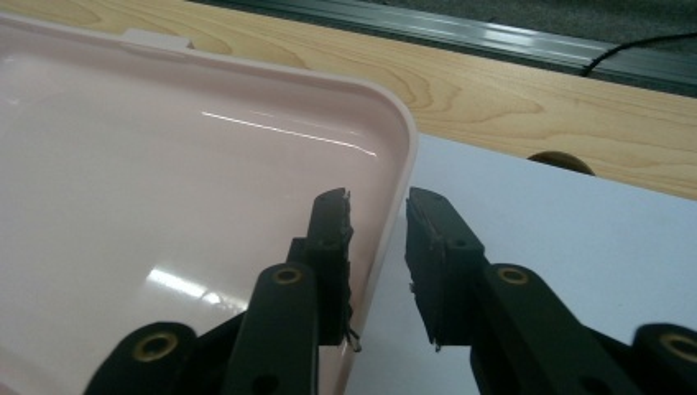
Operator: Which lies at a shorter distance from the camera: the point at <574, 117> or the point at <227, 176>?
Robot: point at <227, 176>
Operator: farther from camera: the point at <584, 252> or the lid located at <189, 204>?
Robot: point at <584, 252>
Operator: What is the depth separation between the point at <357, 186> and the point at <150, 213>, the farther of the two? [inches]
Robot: 0.9
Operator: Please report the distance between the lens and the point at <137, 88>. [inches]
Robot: 6.3
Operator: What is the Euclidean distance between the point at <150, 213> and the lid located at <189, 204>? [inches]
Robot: 0.7
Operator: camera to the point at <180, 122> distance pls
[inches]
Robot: 6.1
